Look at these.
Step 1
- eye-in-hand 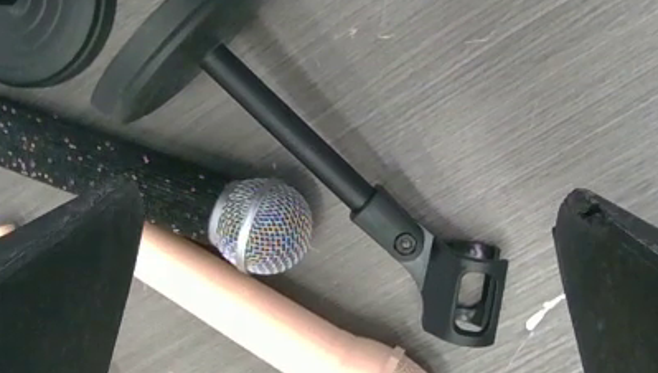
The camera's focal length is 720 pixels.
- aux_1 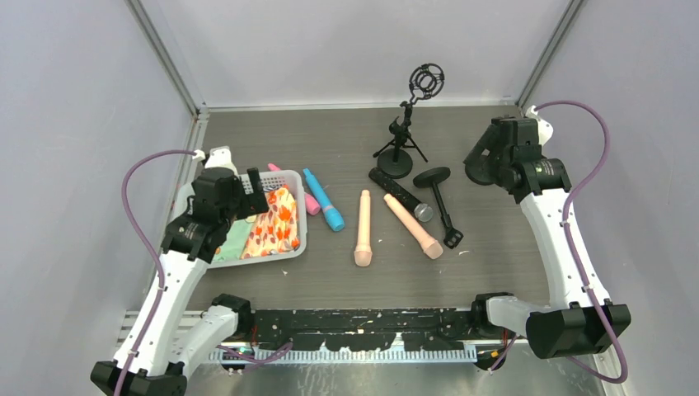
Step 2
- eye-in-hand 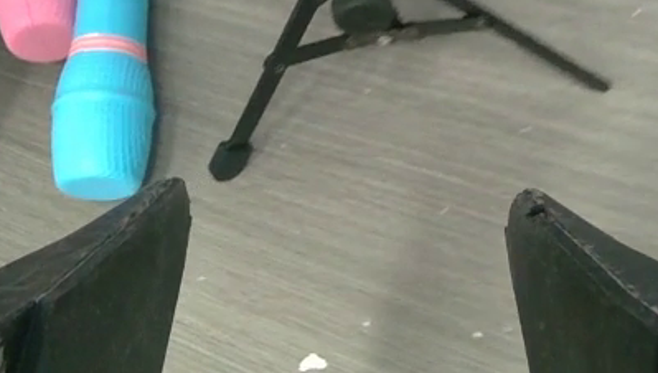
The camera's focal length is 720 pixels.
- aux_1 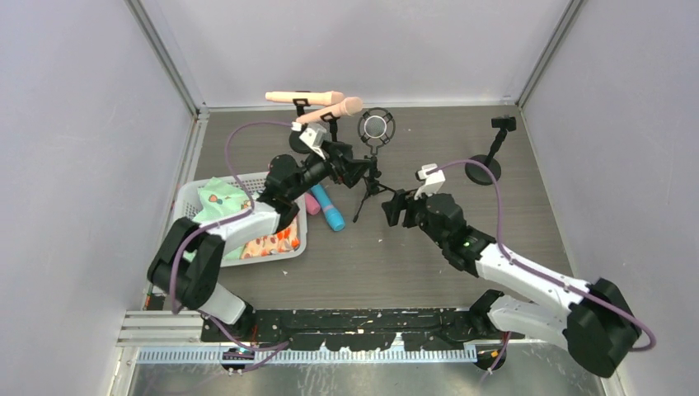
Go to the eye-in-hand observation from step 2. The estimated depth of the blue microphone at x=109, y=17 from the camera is 13in.
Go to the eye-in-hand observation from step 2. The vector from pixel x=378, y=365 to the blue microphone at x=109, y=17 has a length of 8in.
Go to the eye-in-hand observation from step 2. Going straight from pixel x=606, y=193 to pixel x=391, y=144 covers 4in.
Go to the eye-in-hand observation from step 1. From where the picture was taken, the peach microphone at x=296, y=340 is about 15in away.
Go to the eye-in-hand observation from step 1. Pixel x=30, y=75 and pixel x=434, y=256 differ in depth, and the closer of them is pixel x=434, y=256.
